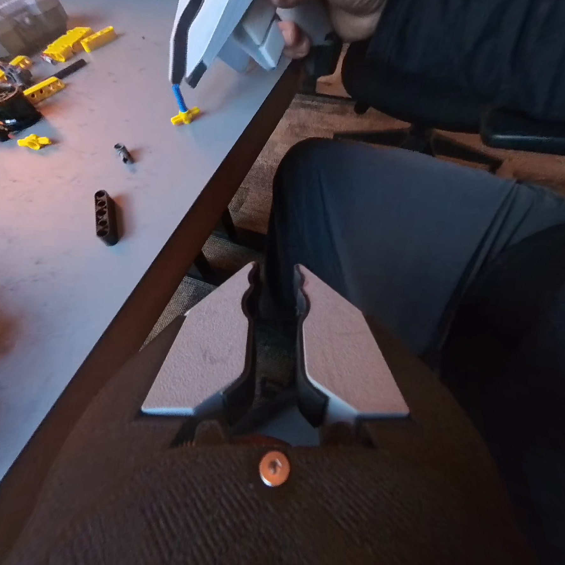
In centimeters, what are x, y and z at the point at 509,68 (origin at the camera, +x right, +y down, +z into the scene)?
(19.3, -18.1, 22.9)

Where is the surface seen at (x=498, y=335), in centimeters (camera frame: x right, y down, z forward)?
(13.4, 3.3, 16.0)

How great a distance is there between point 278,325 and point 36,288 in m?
0.692

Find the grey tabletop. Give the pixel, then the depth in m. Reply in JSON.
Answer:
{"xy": [72, 282], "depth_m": 0.136}

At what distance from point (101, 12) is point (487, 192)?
493 mm

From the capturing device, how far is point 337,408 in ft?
0.214

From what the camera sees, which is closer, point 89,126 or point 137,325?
point 137,325

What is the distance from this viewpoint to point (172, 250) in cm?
15.1

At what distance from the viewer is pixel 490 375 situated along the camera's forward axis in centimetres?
15.3

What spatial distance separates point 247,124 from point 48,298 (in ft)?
0.565

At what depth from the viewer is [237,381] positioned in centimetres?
7.0

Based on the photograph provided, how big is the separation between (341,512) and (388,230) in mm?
252

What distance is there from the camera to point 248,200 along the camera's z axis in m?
1.084

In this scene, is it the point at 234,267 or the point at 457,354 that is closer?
the point at 457,354

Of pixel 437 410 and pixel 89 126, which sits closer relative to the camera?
pixel 437 410

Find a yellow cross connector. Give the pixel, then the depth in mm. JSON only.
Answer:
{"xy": [185, 117], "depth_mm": 196}

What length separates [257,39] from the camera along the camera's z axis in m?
0.182

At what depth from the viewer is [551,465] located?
0.112 meters

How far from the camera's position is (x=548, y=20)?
0.658 feet

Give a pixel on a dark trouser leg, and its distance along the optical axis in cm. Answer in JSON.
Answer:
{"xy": [385, 223], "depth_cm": 26.3}
